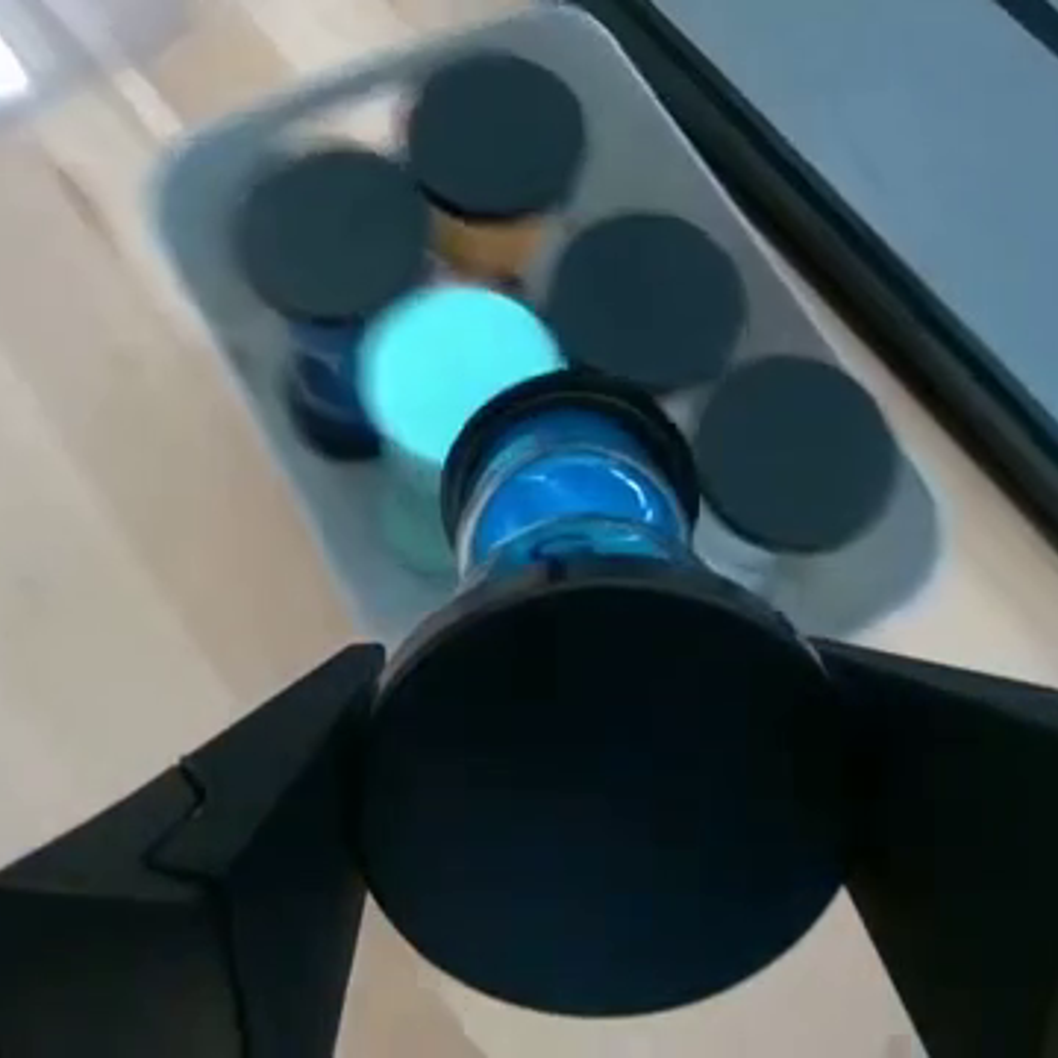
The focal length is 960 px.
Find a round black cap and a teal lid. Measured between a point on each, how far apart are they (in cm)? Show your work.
Round black cap: at (794, 445), depth ≈ 20.9 cm
Teal lid: at (456, 342), depth ≈ 21.6 cm
Difference across the image ≈ 7.8 cm
Depth difference = 21.6 - 20.9 = 0.7 cm
Straight-line distance = √(difference across the image² + depth difference²) = √(7.8² + 0.7²) = 7.8 cm
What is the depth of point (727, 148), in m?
0.341
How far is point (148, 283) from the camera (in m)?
0.325
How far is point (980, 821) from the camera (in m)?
0.070
